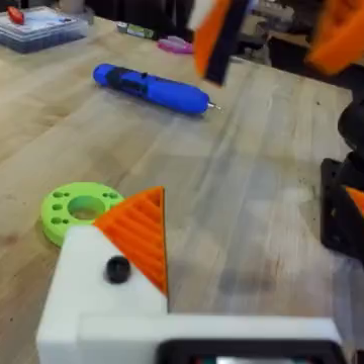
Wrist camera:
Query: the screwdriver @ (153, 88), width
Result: 1.8 inches
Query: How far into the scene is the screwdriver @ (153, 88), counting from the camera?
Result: 24.0 inches
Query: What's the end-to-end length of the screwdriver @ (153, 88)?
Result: 8.2 inches
